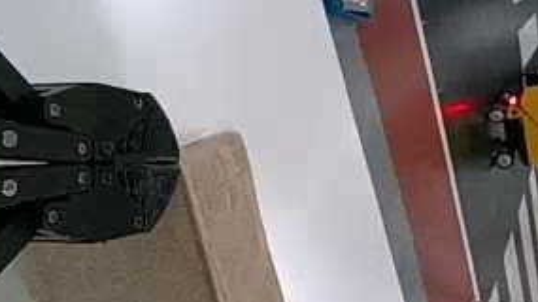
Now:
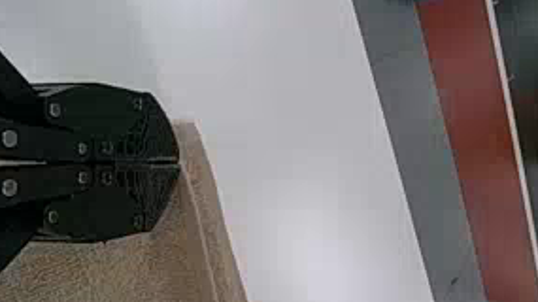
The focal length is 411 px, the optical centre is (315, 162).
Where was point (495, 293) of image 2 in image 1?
[433, 286]
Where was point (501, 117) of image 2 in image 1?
[432, 126]
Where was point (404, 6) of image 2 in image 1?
[346, 27]
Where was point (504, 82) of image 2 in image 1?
[434, 94]
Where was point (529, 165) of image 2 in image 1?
[458, 166]
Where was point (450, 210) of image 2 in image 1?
[391, 211]
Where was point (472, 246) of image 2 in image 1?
[412, 243]
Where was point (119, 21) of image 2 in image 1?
[203, 65]
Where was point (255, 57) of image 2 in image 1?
[279, 86]
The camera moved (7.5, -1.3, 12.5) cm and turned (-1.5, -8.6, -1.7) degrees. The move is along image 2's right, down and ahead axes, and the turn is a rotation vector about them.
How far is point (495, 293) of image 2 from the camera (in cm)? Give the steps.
Match in image 1: (433, 286)
Lens distortion: small
With the camera's turn undone = (433, 286) rotated by (1.5, 8.6, 1.7) degrees = (498, 285)
Disparity in y = 285 - 293 = -8 px, too small to triangulate
Depth by eye ≈ 261.5 cm
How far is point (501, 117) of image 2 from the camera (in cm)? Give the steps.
Match in image 1: (432, 126)
Lens distortion: small
With the camera's turn undone = (432, 126) rotated by (1.5, 8.6, 1.7) degrees = (504, 117)
Disparity in x = 504 - 501 = 3 px, too small to triangulate
Depth by eye ≈ 275.2 cm
